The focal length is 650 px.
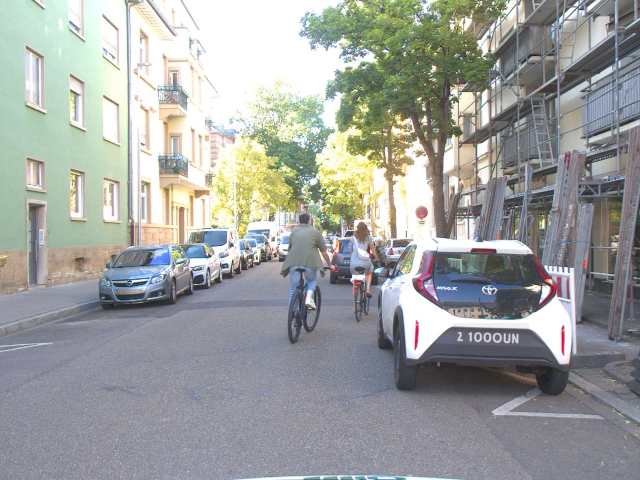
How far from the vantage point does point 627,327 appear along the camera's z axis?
959cm

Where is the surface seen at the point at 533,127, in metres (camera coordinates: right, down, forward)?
(6.07, -3.06, 18.36)

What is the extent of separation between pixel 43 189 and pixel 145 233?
10.3m

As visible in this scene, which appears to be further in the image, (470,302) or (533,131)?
(533,131)

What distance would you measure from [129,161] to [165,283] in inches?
529

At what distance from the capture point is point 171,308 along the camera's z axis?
14997 mm

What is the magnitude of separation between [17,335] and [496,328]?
9.21m

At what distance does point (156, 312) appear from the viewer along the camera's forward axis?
14.2 meters

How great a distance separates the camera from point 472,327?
6.16 meters

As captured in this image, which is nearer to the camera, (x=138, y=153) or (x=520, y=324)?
(x=520, y=324)

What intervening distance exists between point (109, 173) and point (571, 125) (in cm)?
1665

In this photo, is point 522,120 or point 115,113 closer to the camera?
point 522,120

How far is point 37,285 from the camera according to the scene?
19.1 metres

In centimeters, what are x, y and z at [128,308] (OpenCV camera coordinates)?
(-456, 155, 1539)

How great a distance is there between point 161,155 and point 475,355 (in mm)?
28688

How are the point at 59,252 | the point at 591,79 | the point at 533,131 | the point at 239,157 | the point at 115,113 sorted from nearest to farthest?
the point at 591,79, the point at 533,131, the point at 59,252, the point at 115,113, the point at 239,157

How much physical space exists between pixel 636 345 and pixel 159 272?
414 inches

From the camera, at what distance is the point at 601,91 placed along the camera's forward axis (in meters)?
13.8

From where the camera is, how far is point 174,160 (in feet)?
114

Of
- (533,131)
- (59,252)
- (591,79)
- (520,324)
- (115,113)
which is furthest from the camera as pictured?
(115,113)

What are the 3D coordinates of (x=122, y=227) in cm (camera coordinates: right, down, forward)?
(-806, -47, 2636)

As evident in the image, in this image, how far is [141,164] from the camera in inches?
1147

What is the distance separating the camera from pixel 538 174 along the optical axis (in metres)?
18.0
